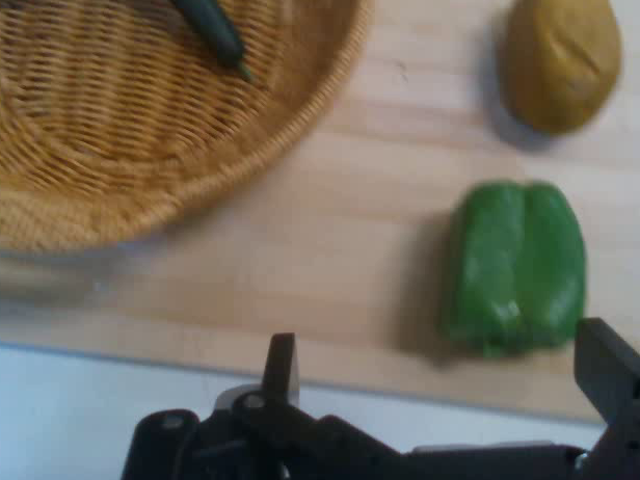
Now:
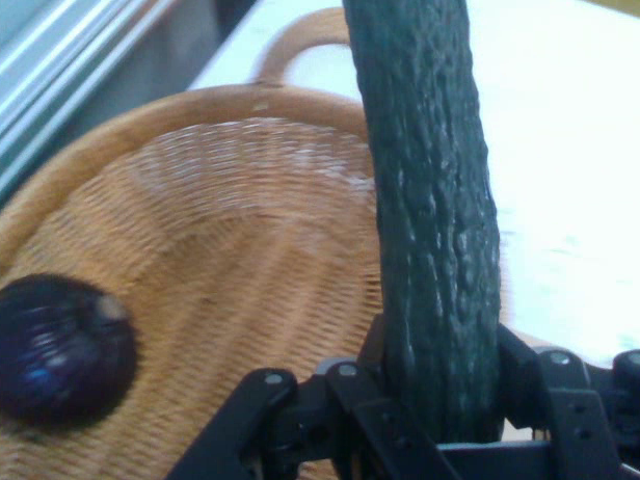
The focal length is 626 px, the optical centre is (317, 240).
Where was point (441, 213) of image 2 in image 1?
out of view
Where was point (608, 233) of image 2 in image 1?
out of view
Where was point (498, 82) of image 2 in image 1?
out of view
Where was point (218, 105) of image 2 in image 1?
out of view
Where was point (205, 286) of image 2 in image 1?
out of view
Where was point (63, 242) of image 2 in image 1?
out of view
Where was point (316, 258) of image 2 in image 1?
out of view
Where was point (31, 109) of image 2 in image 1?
out of view
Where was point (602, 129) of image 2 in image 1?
out of view
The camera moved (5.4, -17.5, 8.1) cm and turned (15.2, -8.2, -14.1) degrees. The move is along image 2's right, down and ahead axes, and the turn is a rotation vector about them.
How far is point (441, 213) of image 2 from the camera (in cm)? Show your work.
In image 1: out of view, so can't triangulate
Estimated depth ≈ 14.3 cm
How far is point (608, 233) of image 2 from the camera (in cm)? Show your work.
In image 1: out of view, so can't triangulate
Estimated depth ≈ 41.1 cm
